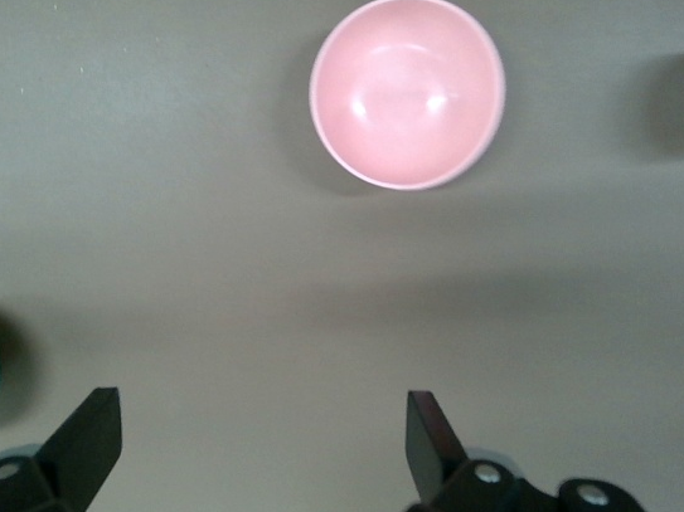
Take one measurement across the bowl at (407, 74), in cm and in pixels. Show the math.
Actual size ≈ 13.8 cm
Opposite edges: (310, 92), (504, 92)
Size in the image = 504 - 310 = 194 px
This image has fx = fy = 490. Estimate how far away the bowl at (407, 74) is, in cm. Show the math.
Distance from the camera = focal length * actual size / size in the image = 490 * 13.8 / 194 = 34.9 cm
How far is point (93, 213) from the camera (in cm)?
43.5
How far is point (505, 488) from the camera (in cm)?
9.9
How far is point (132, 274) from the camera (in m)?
0.44
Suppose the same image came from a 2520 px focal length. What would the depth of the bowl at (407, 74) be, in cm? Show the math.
Distance from the camera = focal length * actual size / size in the image = 2520 * 13.8 / 194 = 179.3 cm
